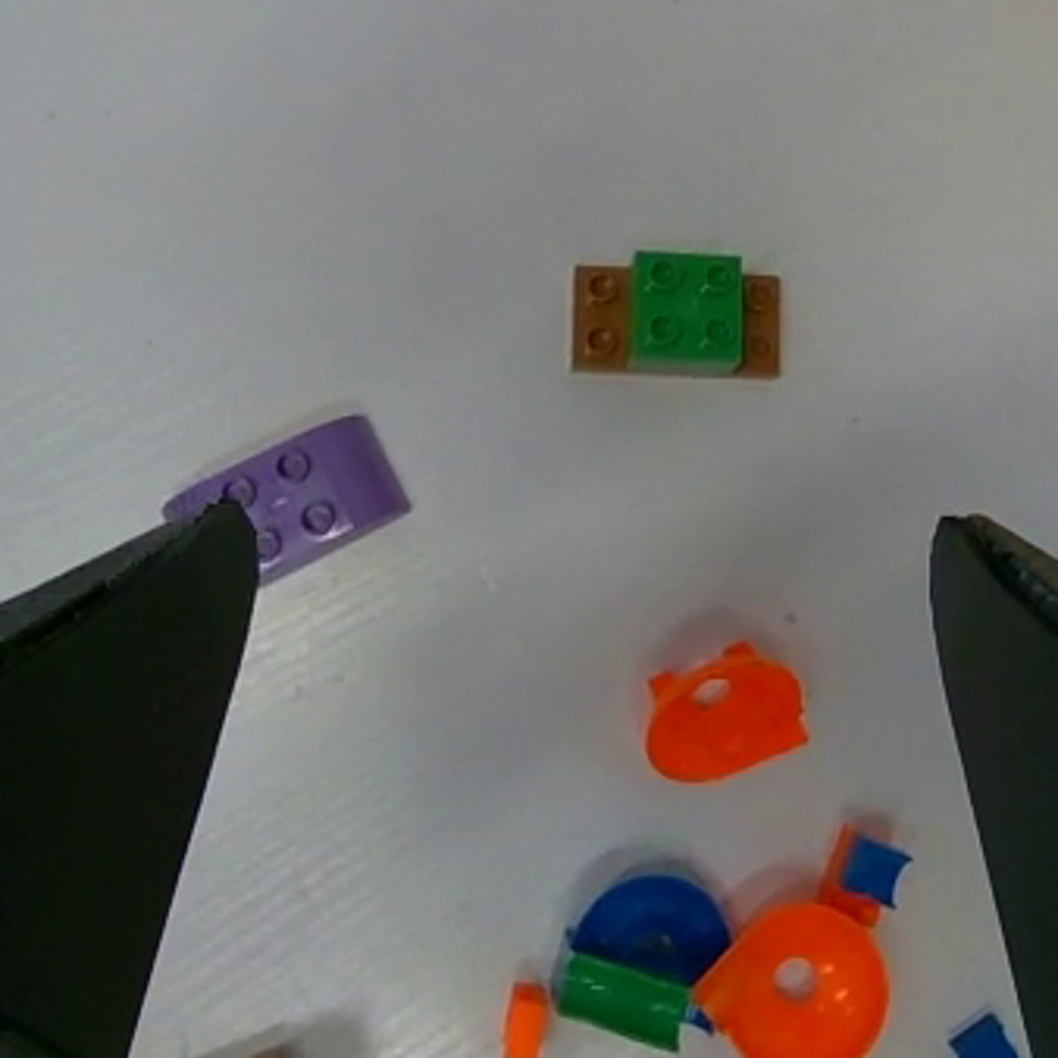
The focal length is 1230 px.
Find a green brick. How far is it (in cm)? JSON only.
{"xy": [687, 298], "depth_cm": 35.1}
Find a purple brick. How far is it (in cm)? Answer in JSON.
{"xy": [317, 489], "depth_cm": 33.9}
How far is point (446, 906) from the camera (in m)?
0.344
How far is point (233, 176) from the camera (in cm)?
36.8
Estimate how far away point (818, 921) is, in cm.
33.8
